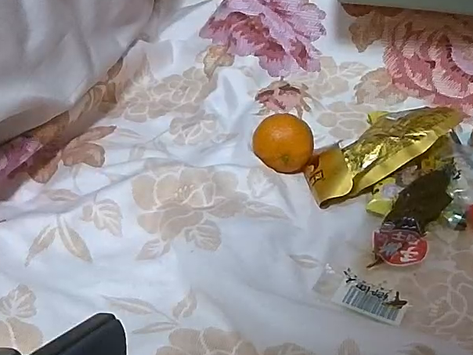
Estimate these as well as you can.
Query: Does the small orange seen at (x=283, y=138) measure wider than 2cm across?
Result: Yes
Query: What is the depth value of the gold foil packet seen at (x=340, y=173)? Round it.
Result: 33cm
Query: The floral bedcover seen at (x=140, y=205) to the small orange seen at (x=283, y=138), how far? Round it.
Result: 9cm
